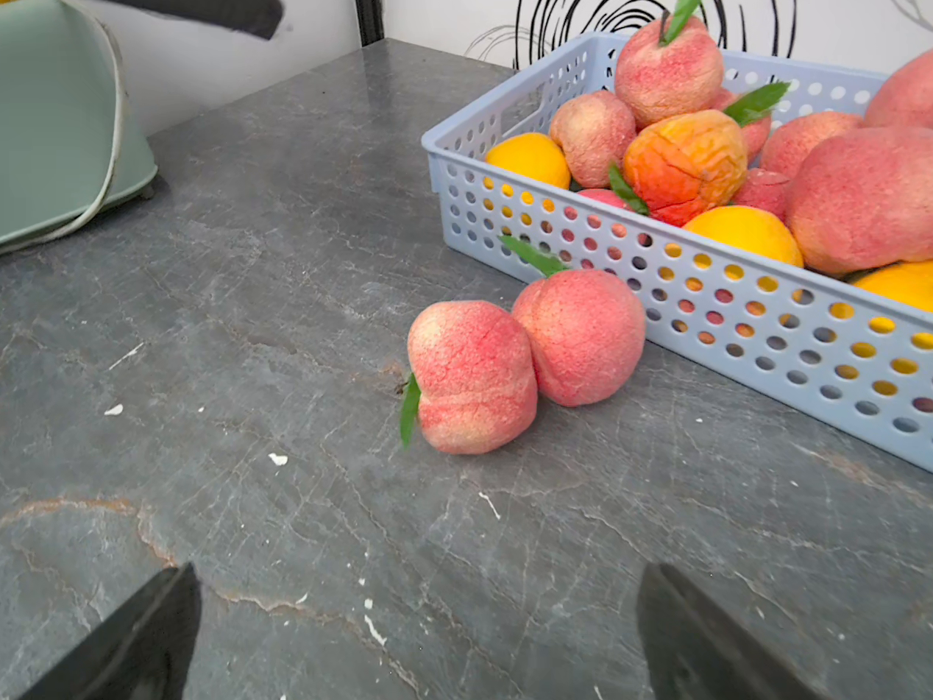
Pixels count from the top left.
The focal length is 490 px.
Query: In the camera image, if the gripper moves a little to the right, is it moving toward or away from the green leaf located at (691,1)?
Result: toward
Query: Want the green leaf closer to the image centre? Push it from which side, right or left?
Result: right
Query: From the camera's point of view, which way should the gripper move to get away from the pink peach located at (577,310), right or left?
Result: left
